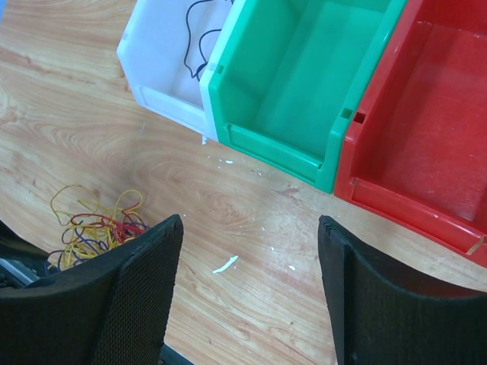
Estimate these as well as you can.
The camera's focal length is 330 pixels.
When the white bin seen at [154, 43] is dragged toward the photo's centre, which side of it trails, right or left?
Left.

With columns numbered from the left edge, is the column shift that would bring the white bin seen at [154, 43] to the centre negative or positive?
Positive.

